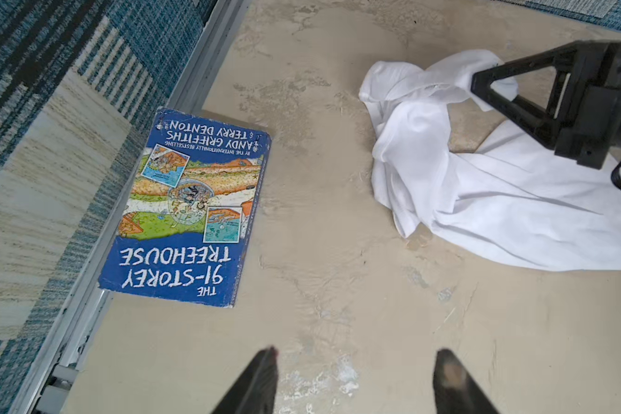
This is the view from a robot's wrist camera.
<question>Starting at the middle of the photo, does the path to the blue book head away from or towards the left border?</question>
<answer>towards</answer>
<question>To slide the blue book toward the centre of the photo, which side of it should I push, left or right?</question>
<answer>left</answer>
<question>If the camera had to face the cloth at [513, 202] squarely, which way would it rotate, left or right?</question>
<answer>right</answer>
